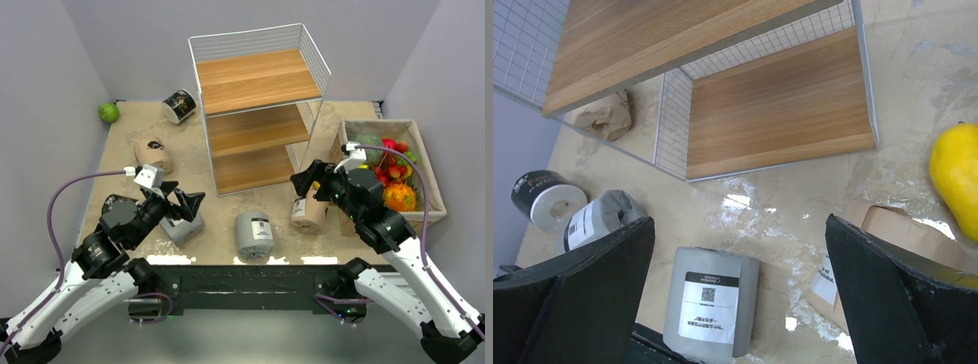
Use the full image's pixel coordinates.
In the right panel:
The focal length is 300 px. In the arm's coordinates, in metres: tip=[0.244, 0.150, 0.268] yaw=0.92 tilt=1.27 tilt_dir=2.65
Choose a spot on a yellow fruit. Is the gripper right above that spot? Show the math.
Yellow fruit: pixel (955, 178)
Where the gripper would land: (840, 265)
Offset right in the image ≈ 0.126 m
Offset up in the image ≈ 0.070 m
Image right, in the arm's axes = (cos(yaw), sin(yaw)) = (cos(0.92), sin(0.92)) = (0.606, 0.796)
Image up, in the arm's axes = (-sin(yaw), cos(yaw)) = (-0.796, 0.606)
Move = offset right × image right + offset up × image up = 0.126 × (0.606, 0.796) + 0.070 × (-0.796, 0.606) = (0.021, 0.143) m
Goal = tip + move = (0.244, 0.150) + (0.021, 0.143) = (0.265, 0.293) m
Length of the move = √(0.021² + 0.143²) = 0.145 m
Lined up (within 0.02 m)? 0.145 ≥ 0.02, so no
